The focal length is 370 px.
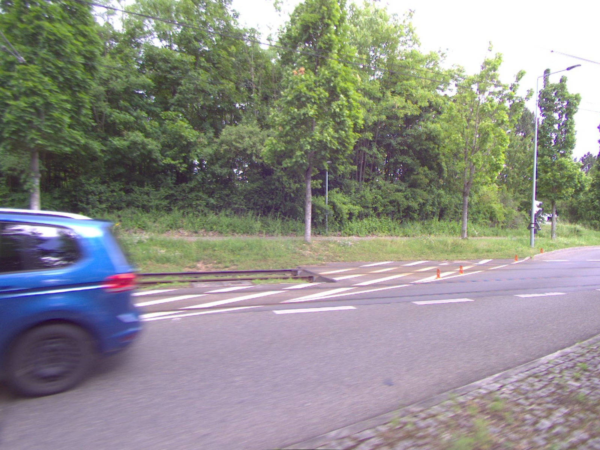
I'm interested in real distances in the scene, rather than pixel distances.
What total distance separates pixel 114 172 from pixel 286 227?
29.5 ft

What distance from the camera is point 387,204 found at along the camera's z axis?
949 inches

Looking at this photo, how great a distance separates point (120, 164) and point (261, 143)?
6.78 m

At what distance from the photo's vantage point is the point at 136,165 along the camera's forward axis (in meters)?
21.7

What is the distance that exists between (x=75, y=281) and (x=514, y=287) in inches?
380

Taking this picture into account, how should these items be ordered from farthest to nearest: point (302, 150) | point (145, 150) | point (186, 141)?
point (186, 141) → point (145, 150) → point (302, 150)

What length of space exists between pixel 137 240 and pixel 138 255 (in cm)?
23

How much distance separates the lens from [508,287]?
29.9 feet

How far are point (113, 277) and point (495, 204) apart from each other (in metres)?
32.6

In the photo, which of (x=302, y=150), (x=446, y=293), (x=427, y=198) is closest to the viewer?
(x=446, y=293)

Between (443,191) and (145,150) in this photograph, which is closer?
(145,150)

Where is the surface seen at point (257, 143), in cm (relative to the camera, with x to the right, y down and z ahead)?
(-204, -375, 1785)

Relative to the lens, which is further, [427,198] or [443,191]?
[443,191]

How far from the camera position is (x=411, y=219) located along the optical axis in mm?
25289

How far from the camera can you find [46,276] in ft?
11.0

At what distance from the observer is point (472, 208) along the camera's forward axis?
29.3m

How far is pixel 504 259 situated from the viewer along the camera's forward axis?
16.1 m

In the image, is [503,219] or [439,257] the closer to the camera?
[439,257]

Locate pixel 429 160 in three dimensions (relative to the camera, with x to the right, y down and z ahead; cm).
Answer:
(1099, -527, 3110)

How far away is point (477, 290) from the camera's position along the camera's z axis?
8.84 metres

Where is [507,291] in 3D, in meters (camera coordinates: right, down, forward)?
(4.99, 1.54, 8.72)

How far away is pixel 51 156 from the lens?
21.1m

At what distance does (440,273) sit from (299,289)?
5219 mm
